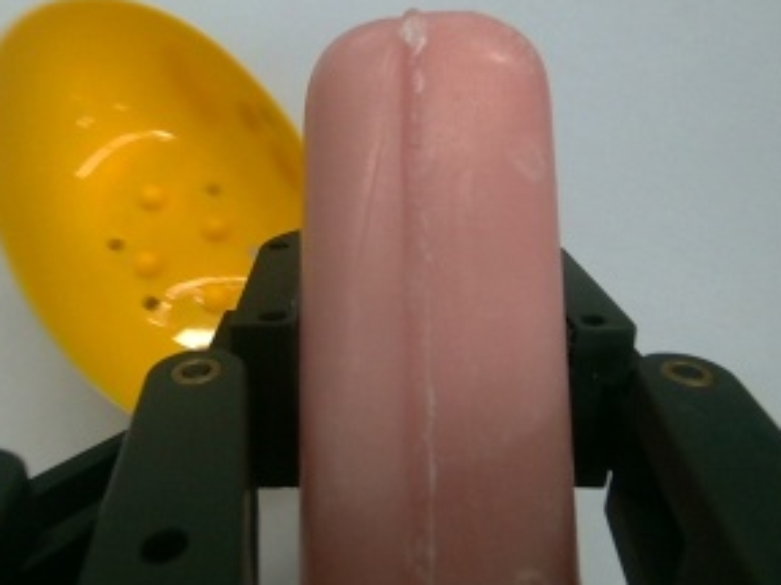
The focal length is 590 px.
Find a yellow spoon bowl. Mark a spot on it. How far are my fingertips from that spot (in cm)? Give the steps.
Where the fingertips would meet: pixel (396, 268), depth ≈ 10.8 cm
Yellow spoon bowl: pixel (140, 145), depth ≈ 16.8 cm
Forward = object depth - fingertip depth = 16.8 - 10.8 = 6.0 cm
Right of the fingertips ≈ -7.0 cm
Down from the fingertips ≈ -3.8 cm
Total distance = √(forward² + right² + down²) = √(6.0² + (-7.0)² + (-3.8)²) = 10.0 cm
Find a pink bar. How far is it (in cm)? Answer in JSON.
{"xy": [436, 398], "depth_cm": 6.8}
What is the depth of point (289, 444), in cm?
8.3
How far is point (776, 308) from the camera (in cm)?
21.5
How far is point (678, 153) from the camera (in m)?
0.233
